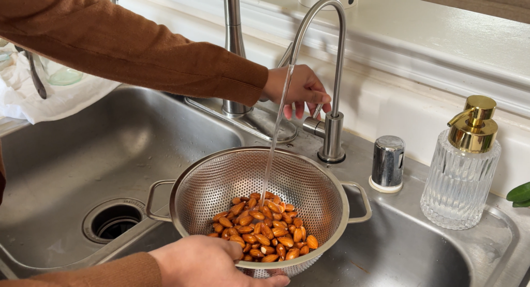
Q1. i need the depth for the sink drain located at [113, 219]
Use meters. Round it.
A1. about 0.94 meters

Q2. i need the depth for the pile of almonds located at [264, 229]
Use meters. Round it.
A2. about 0.73 meters

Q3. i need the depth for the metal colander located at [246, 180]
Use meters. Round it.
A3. about 0.81 meters

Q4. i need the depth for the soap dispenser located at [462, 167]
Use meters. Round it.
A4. about 0.69 meters

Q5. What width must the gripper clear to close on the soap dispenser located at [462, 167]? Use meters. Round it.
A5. about 0.07 meters

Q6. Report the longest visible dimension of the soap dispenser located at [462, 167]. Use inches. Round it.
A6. about 7 inches

